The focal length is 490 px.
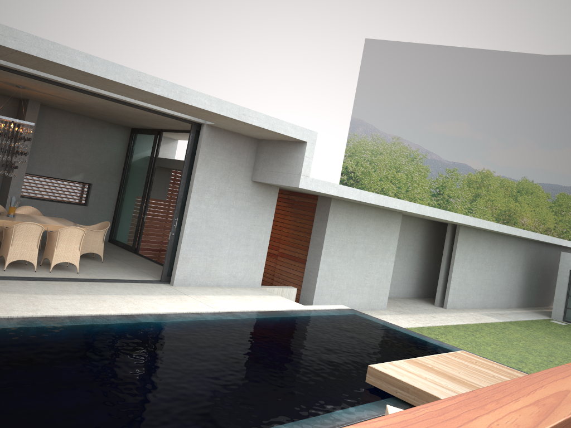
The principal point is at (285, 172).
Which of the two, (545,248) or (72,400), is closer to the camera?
(72,400)

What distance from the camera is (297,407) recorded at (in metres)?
5.03

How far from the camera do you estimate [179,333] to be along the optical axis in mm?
6751

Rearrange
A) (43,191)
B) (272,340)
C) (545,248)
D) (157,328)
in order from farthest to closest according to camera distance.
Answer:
(545,248)
(43,191)
(272,340)
(157,328)

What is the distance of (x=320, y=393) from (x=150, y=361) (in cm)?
194

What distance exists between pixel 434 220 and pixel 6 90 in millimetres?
14907

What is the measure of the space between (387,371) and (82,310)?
4232 mm

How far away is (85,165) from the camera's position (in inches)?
516

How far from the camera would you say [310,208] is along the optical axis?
1346 centimetres

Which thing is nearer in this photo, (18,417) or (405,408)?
(18,417)

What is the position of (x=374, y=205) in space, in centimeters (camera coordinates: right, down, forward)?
(235, 88, 1303)

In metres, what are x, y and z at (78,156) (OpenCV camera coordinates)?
(-5.43, -0.42, 12.96)

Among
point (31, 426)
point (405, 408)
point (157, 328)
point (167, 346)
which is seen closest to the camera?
point (31, 426)

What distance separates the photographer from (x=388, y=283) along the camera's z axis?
14683mm

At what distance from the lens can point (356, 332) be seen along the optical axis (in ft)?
28.5

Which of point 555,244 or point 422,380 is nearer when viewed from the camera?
point 422,380

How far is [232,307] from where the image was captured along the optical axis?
8782mm

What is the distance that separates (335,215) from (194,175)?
4454 millimetres

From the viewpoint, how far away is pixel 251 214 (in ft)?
35.6

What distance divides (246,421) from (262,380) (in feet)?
3.50

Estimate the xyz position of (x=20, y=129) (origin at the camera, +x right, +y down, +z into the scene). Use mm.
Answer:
(-4989, -813, 9292)

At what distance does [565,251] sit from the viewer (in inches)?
997

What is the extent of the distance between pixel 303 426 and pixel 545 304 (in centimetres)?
2332
